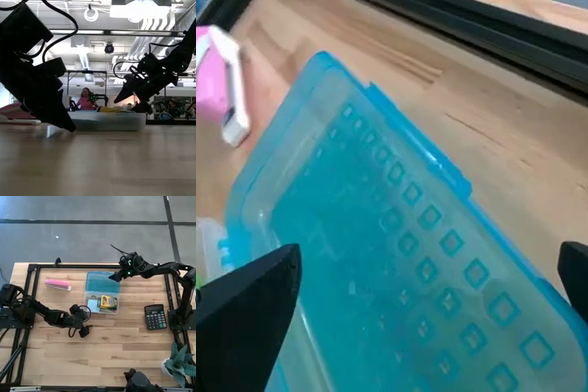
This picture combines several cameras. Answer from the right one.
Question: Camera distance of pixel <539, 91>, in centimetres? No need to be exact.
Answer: 17 cm

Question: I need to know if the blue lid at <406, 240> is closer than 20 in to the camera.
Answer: Yes

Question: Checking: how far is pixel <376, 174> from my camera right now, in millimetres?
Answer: 207 mm

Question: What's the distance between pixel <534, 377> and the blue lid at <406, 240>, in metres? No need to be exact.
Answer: 0.08 m

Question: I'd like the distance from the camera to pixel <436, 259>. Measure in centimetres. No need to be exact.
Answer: 17 cm

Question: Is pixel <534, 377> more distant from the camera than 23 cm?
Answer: No

